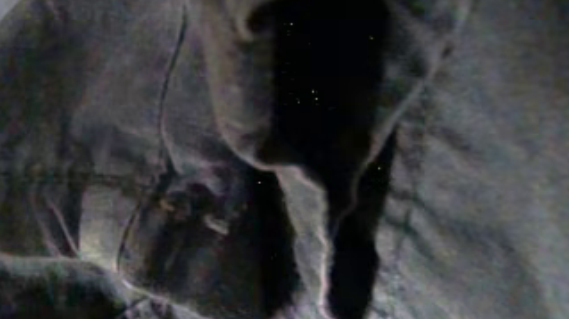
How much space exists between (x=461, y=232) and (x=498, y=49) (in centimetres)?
2.8

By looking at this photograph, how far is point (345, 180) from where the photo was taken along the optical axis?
89mm

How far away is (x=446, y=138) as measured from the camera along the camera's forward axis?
0.085m

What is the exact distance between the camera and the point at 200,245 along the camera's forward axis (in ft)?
0.322

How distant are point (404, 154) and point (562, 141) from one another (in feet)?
0.067

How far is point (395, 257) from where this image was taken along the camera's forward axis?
0.096m

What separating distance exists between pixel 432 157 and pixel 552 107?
1.7 centimetres

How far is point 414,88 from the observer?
0.274 ft

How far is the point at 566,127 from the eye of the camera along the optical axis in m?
0.076

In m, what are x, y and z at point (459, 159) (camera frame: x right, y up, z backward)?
(0.024, 0.000, -0.086)

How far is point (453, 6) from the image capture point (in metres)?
0.077

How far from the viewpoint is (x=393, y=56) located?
0.083m

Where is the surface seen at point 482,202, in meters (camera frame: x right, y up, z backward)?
(0.027, -0.006, -0.086)

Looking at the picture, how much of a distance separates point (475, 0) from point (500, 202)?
1.09 inches

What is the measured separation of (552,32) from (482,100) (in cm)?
1.2

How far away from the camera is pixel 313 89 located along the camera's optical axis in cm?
8.8

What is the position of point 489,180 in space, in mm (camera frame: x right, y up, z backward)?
(27, -3, -85)
